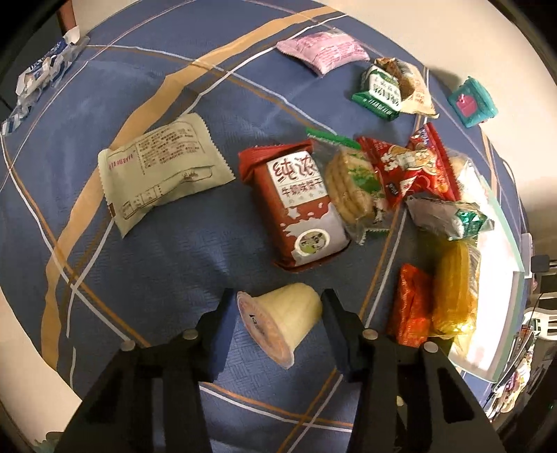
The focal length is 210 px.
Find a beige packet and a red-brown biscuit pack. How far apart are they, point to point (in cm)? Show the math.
Beige packet: at (160, 171), depth ≈ 10.5 cm
Red-brown biscuit pack: at (299, 206), depth ≈ 11.1 cm
Difference in the image plane ≈ 8.2 cm
Depth difference = 11.1 − 10.5 = 0.6 cm
Distance = √(difference in the image plane² + depth difference²) = √(8.2² + 0.6²) = 8.2 cm
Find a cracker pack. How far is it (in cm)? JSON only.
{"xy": [352, 188], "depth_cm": 10.8}
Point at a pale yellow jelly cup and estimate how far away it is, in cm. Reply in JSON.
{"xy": [282, 319], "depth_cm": 8.8}
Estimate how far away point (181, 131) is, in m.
0.116
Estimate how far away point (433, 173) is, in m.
0.124
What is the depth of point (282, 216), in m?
0.108
